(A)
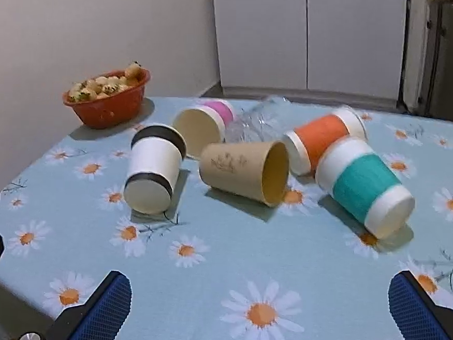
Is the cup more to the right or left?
right

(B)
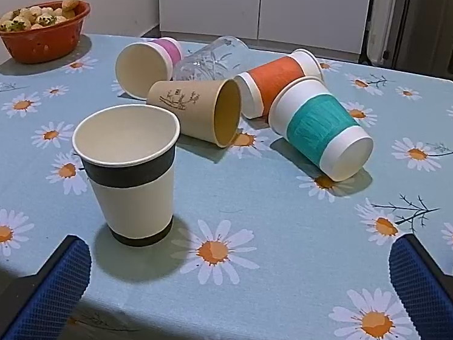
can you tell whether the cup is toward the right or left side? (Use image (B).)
left

